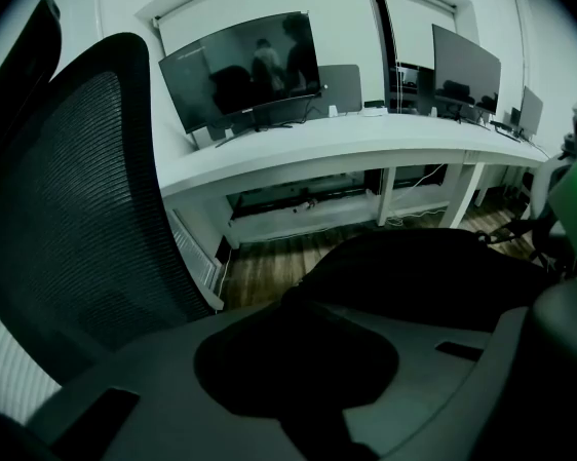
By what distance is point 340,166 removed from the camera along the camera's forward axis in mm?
299

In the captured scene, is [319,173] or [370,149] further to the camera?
[319,173]

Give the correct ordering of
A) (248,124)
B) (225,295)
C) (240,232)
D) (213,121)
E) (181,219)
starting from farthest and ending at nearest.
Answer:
(240,232) → (225,295) → (181,219) → (248,124) → (213,121)

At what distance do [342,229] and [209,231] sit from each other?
3.385ft

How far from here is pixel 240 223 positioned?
146.3 cm

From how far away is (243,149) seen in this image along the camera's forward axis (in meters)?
0.38

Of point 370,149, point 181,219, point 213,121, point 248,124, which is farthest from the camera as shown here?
point 181,219

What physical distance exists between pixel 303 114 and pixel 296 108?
49 millimetres

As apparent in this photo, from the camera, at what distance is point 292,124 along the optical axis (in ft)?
2.13

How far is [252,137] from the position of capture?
0.56 m

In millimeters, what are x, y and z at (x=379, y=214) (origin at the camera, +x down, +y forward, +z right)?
(-128, 1113, 714)

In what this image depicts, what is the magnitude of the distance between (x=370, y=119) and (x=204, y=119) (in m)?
0.71

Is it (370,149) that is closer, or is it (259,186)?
(370,149)

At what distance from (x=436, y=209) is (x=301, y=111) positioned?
1465 millimetres

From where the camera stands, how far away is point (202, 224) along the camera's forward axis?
3.400 ft

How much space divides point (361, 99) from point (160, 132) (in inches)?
44.36

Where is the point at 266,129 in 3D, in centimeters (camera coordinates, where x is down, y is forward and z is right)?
(-48.1, 66.1, -10.7)

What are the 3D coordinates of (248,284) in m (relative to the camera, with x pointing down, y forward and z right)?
(0.375, 1.023, -0.272)

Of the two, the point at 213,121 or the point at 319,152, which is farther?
the point at 213,121

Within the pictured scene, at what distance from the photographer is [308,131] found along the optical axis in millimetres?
403

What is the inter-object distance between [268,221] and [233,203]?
51.7 centimetres

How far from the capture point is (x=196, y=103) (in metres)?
0.51

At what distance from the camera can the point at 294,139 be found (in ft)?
1.15
